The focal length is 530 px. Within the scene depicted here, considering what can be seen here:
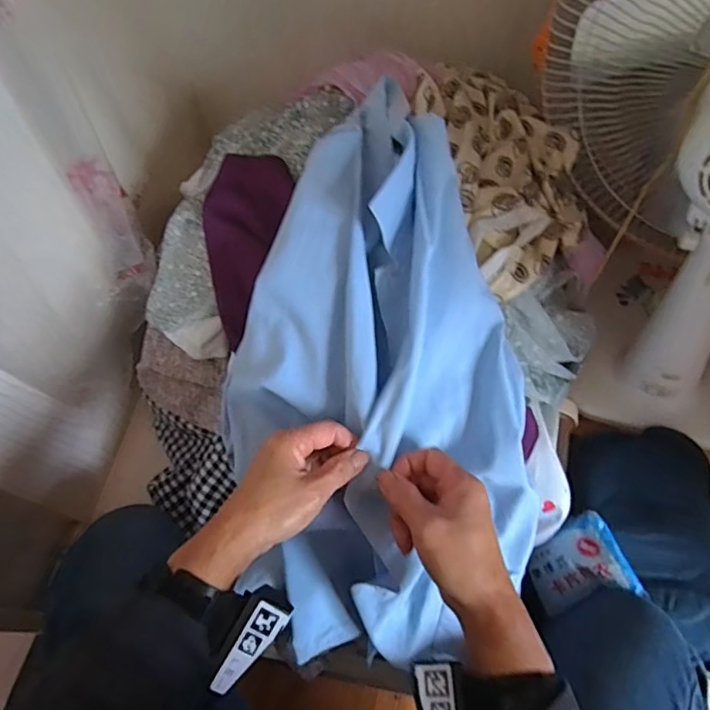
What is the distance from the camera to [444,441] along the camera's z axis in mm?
448

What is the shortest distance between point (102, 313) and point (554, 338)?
0.494 metres

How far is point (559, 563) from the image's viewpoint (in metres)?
0.588

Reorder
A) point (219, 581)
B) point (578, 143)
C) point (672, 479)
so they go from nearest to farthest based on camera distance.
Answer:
point (219, 581)
point (578, 143)
point (672, 479)

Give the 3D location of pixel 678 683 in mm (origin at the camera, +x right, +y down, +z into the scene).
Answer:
(281, 285, 461)

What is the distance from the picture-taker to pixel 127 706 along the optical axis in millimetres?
323

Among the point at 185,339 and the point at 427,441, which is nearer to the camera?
the point at 427,441

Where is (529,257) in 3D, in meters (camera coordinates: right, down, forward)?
(0.165, -0.092, 0.501)

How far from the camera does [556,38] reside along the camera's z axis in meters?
0.542

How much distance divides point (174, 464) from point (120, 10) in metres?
0.559

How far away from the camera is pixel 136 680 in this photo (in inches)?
12.88

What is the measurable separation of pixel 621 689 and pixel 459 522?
0.250 m

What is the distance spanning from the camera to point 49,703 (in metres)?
0.301

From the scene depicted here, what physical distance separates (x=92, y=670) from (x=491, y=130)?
563 mm

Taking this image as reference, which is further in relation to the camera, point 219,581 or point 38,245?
point 38,245

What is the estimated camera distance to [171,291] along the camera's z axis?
563mm

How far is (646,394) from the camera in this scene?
0.637 m

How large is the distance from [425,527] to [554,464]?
27.0 cm

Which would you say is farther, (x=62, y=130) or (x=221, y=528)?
(x=62, y=130)

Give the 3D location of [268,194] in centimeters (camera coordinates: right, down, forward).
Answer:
(-8.5, -15.6, 51.8)

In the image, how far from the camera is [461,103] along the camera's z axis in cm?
51.8

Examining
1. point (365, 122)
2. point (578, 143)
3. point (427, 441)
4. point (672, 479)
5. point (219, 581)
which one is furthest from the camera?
point (672, 479)

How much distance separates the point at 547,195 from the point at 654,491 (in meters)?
0.356
